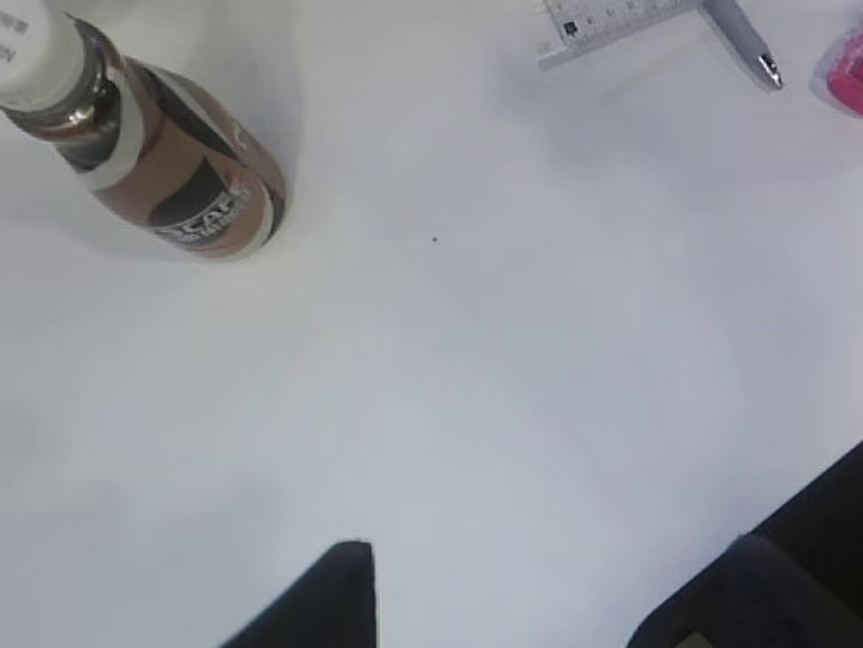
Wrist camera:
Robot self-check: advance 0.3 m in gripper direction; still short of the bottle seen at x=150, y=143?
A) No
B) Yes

A

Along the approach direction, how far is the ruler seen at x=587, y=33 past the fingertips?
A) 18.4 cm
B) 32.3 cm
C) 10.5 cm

B

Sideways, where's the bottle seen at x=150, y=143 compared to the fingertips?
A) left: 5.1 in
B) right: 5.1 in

A

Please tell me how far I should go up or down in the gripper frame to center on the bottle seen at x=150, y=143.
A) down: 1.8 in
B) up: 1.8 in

B

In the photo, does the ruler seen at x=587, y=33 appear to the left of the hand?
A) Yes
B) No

B

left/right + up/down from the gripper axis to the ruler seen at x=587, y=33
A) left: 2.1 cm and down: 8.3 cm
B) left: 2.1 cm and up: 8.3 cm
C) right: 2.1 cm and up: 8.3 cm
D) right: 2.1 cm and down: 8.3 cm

C

